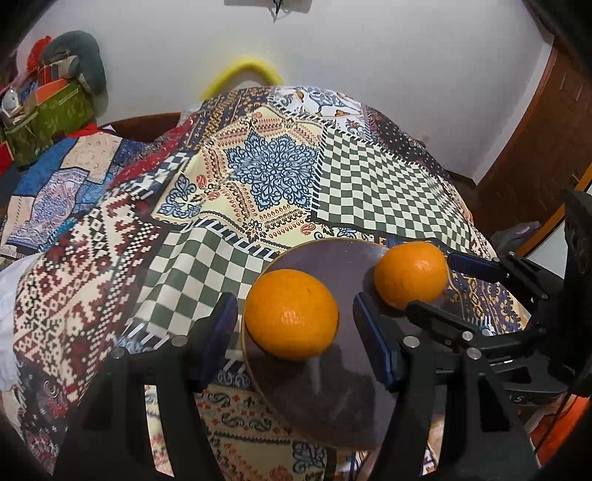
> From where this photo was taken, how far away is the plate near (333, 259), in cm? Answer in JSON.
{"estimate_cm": 20.0}
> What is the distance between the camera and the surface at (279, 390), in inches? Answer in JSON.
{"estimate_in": 4.7}
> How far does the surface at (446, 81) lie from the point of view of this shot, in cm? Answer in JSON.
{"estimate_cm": 96.0}
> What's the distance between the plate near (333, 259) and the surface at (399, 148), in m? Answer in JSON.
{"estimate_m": 0.329}
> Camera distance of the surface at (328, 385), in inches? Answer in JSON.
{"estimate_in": 5.2}
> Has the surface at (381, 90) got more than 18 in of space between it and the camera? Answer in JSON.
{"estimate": true}
